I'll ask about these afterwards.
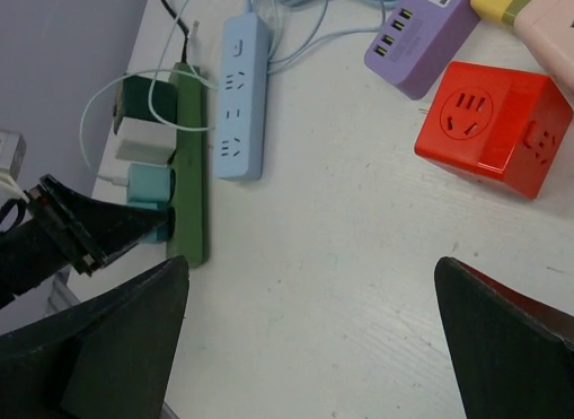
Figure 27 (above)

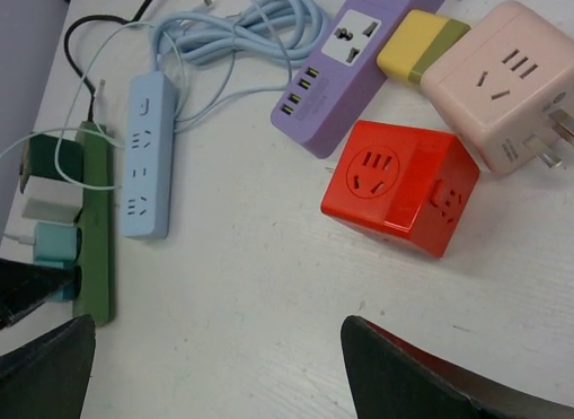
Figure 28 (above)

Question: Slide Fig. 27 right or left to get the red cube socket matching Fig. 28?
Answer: left

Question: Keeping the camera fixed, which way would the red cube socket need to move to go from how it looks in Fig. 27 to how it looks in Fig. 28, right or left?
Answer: left

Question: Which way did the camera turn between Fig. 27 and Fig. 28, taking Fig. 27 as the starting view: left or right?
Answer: right

